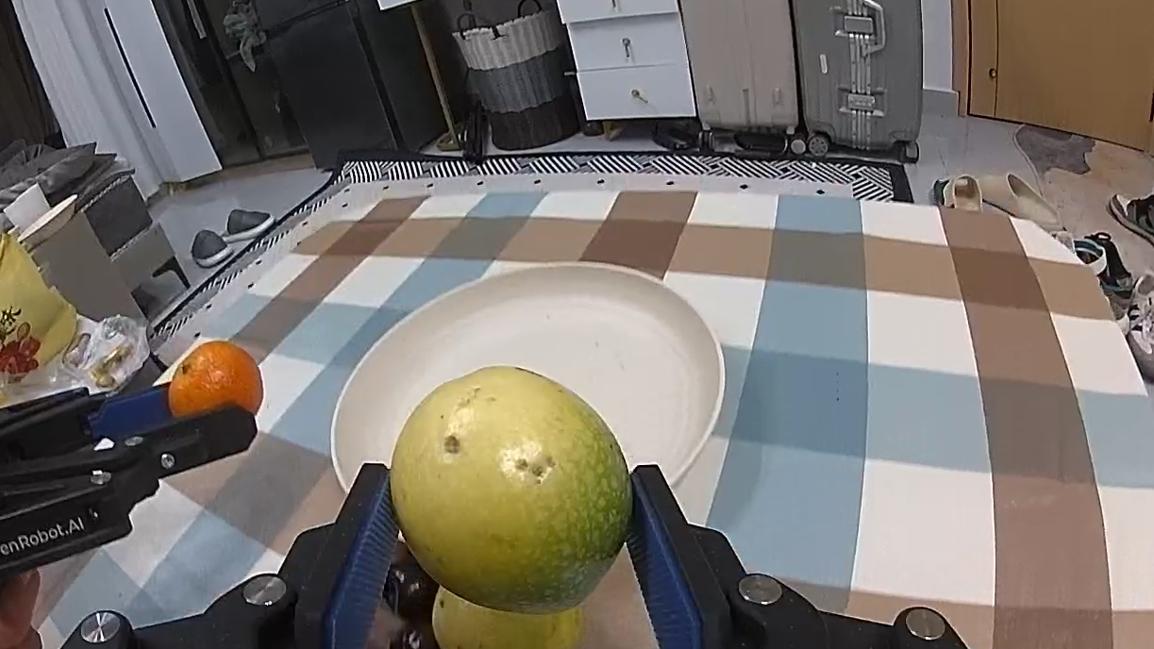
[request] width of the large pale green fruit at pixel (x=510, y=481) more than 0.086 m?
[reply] Nope.
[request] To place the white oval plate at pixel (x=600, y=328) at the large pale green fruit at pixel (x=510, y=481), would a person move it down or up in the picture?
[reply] Down.
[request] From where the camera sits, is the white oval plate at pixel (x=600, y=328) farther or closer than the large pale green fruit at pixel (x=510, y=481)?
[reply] Farther.
